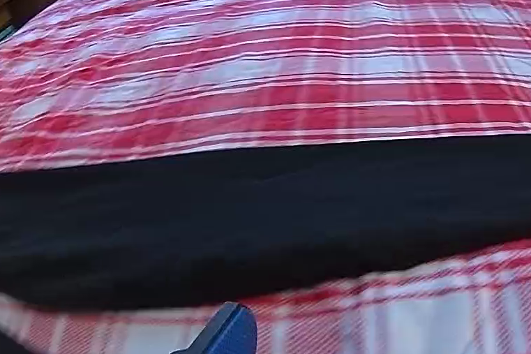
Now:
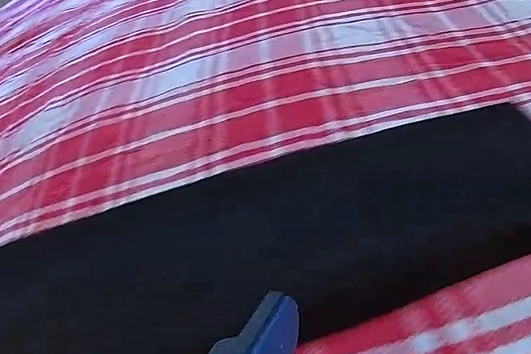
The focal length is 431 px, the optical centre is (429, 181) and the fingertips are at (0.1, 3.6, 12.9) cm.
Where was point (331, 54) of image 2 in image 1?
[512, 78]
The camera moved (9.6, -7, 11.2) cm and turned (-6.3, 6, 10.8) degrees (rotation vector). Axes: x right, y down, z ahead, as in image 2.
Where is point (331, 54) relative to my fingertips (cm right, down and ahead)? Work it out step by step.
Match in image 1: (512, 78)
Lens distortion: too large to triangulate
Estimated depth ≈ 33.7 cm
Right of the camera ≈ -8.1 cm
Down from the camera ≈ -10.4 cm
From the fingertips = (right, down, depth) - fingertips = (-8.1, -10.4, 33.7) - (0.1, 3.6, 12.9) = (-8.2, -14.0, 20.8) cm
Between the fingers? no
